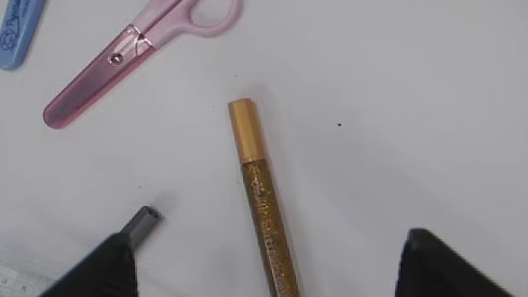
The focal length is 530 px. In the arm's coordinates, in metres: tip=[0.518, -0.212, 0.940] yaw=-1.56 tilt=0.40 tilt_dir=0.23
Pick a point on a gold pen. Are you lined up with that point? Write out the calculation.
Gold pen: at (268, 220)
Where the gripper would land: (285, 174)
Error right in the image ≈ -0.008 m
Error up in the image ≈ -0.022 m
Image right, in the arm's axes = (cos(yaw), sin(yaw)) = (cos(-1.56), sin(-1.56)) = (0.011, -1.000)
Image up, in the arm's axes = (-sin(yaw), cos(yaw)) = (1.000, 0.011)
Move = error right · image right + error up · image up = -0.008 · (0.011, -1.000) + (-0.022) · (1.000, 0.011) = (-0.022, 0.008) m
Goal = tip + move = (0.518, -0.212) + (-0.022, 0.008) = (0.496, -0.204) m
Length of the move = √((-0.022)² + 0.008²) = 0.023 m
Lined up (within 0.02 m)? 0.023 ≥ 0.02, so no
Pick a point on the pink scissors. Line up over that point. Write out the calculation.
Pink scissors: at (164, 19)
Where the gripper would land: (285, 174)
Error right in the image ≈ -0.063 m
Error up in the image ≈ 0.081 m
Image right, in the arm's axes = (cos(yaw), sin(yaw)) = (cos(-1.56), sin(-1.56)) = (0.011, -1.000)
Image up, in the arm's axes = (-sin(yaw), cos(yaw)) = (1.000, 0.011)
Move = error right · image right + error up · image up = -0.063 · (0.011, -1.000) + 0.081 · (1.000, 0.011) = (0.080, 0.064) m
Goal = tip + move = (0.518, -0.212) + (0.080, 0.064) = (0.598, -0.148) m
Length of the move = √(0.080² + 0.064²) = 0.102 m
Lined up to begin with (within 0.02 m)? 0.102 ≥ 0.02, so no
